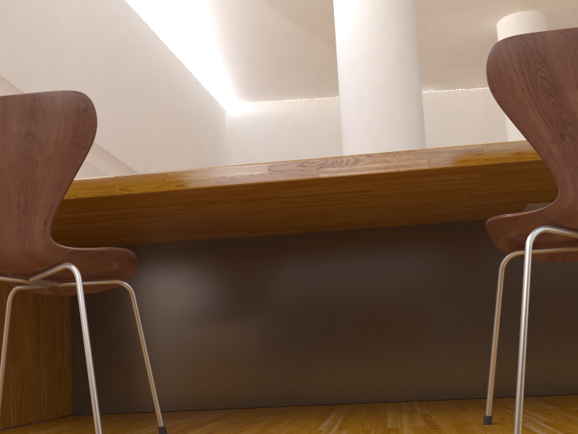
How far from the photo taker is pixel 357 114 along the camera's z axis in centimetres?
365

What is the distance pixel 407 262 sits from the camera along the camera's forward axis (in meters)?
2.32

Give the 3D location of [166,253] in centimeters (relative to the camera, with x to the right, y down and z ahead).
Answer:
(-41, 12, 243)

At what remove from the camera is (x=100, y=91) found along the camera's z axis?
4473 mm

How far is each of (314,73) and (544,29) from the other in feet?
7.52

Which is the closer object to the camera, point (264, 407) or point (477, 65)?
point (264, 407)

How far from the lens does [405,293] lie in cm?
230

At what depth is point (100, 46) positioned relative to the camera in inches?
179

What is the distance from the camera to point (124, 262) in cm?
156

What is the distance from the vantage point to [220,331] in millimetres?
2362

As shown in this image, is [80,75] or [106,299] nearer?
[106,299]

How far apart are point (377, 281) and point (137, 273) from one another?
804 millimetres

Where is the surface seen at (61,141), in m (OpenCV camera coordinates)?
(-0.44, -0.14, 1.40)

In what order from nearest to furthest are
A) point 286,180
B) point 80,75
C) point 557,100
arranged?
point 557,100
point 286,180
point 80,75

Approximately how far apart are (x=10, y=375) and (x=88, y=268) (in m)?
0.74

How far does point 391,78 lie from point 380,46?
18 cm

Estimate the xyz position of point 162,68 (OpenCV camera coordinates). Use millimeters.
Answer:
(-1014, -1192, 5881)

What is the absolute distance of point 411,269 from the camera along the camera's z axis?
231 centimetres

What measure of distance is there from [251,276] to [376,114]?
1513mm

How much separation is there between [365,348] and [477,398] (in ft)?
1.25

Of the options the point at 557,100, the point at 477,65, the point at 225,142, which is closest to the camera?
the point at 557,100

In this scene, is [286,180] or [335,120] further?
[335,120]

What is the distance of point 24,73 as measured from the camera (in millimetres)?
3515
